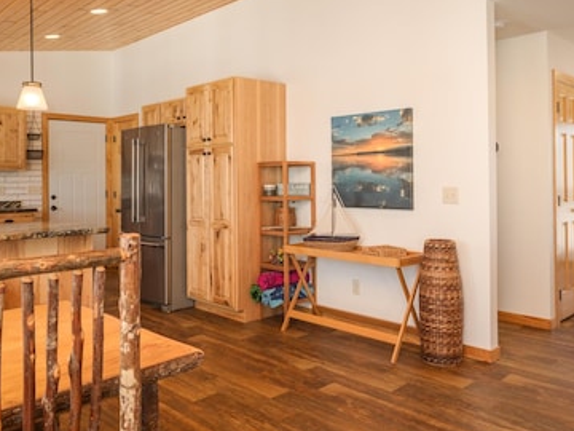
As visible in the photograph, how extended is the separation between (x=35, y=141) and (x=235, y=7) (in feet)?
10.4

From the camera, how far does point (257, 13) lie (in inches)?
203

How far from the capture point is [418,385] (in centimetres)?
335

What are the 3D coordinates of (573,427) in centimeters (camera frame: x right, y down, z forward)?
(141, 104, 284)

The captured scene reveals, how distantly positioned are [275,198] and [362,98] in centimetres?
114

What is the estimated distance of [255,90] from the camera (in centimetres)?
477

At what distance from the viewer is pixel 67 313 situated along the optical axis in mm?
2171

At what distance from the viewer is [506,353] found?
393 cm

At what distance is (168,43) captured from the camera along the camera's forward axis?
6.29m

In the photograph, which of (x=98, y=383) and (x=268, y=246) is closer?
(x=98, y=383)

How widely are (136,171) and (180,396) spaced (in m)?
2.81

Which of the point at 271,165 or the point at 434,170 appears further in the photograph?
the point at 271,165

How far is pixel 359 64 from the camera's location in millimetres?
4380

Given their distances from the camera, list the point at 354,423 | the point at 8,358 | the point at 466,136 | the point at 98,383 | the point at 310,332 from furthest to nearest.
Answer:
1. the point at 310,332
2. the point at 466,136
3. the point at 354,423
4. the point at 8,358
5. the point at 98,383

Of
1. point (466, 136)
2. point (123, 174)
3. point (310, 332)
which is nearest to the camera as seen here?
point (466, 136)

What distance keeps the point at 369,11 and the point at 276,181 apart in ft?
5.54

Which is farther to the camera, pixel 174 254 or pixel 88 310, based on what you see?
pixel 174 254

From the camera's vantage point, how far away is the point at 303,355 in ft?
12.8

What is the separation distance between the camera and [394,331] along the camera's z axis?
14.0 feet

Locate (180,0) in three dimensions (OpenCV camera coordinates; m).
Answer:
(-1.03, -2.08, 5.14)

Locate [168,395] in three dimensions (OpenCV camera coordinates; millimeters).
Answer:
(-685, 1023, 3208)

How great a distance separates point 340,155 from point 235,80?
1114 mm

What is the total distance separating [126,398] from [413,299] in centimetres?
298
